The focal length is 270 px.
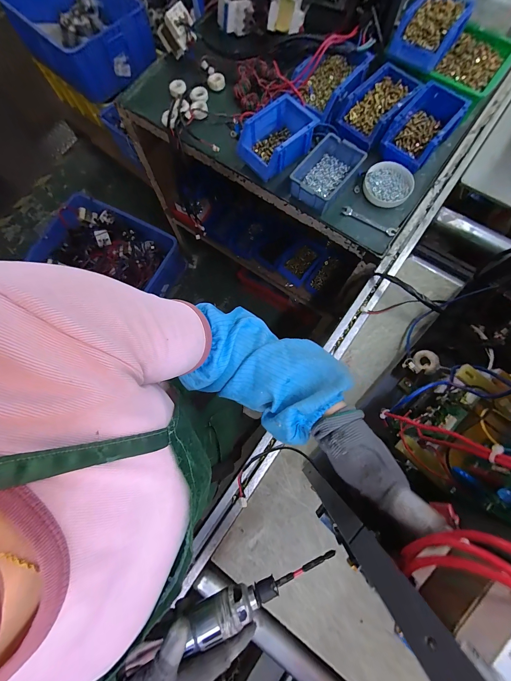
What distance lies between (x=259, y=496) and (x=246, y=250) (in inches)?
32.29

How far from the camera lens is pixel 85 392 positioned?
0.161 m

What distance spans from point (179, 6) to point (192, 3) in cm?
125.4

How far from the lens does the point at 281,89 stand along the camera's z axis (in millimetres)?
620

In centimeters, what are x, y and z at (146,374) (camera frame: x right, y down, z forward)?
(-8.9, 2.8, 22.1)

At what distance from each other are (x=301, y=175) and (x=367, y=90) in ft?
0.798

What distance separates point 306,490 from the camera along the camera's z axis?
486 millimetres

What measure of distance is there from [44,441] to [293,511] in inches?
17.90

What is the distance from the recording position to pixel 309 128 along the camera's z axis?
0.580m

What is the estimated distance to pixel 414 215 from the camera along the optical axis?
60.5 centimetres

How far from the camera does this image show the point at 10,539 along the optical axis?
13.9 cm

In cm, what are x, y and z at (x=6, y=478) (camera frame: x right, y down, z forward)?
(-12.3, 6.8, 13.3)

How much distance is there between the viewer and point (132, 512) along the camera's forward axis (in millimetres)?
196

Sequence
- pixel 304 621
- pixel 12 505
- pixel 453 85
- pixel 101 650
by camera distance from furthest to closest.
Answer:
pixel 453 85, pixel 304 621, pixel 101 650, pixel 12 505

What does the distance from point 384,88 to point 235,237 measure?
0.591 m

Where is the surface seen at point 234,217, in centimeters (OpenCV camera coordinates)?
(-7.8, -46.4, 101.9)

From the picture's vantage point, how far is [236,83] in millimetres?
696

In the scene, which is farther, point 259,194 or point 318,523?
point 259,194

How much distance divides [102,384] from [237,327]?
17.4 cm

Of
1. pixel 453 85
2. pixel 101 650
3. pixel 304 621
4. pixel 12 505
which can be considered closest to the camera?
pixel 12 505

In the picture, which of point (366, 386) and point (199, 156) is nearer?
point (366, 386)

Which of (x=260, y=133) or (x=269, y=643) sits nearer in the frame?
(x=269, y=643)

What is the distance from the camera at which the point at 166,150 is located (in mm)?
843
